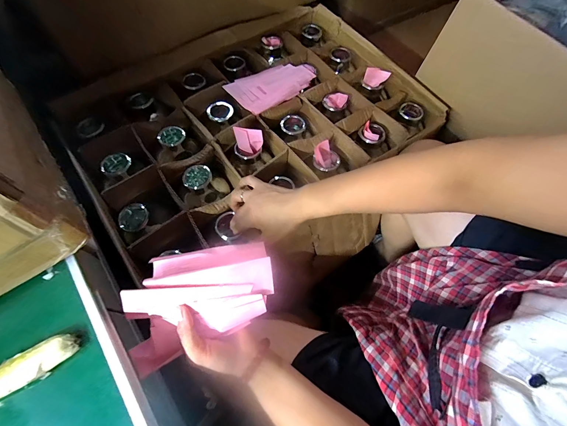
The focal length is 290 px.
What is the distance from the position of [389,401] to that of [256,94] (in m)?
0.580

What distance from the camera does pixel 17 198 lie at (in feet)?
0.730

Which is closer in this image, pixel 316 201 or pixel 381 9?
pixel 316 201

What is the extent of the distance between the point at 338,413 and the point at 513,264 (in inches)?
12.17

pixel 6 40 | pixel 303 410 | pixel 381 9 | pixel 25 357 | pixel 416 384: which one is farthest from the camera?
pixel 381 9

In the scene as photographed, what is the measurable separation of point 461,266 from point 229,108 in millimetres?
524

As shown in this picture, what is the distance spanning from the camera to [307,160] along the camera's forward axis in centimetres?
58.1

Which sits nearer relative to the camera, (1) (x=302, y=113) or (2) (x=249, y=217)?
(2) (x=249, y=217)

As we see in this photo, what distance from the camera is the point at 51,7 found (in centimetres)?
49.7

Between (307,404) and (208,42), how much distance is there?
73.3cm

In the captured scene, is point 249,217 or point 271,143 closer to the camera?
point 249,217

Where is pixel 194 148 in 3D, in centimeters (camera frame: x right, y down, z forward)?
(-18.6, -13.5, 61.3)

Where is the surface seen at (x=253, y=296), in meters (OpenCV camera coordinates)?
(-0.034, 0.095, 0.337)

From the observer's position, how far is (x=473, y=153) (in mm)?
300

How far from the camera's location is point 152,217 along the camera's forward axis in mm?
524

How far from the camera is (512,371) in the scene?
0.767ft

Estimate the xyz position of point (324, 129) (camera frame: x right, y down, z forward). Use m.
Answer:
(0.086, -0.175, 0.617)

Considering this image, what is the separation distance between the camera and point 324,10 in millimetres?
746

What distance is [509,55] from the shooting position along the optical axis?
50.1 cm

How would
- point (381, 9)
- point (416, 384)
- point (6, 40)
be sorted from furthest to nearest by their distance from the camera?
point (381, 9)
point (6, 40)
point (416, 384)

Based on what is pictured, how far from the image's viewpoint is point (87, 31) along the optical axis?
0.549m

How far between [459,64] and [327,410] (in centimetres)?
61.6

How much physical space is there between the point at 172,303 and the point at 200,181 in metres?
0.266
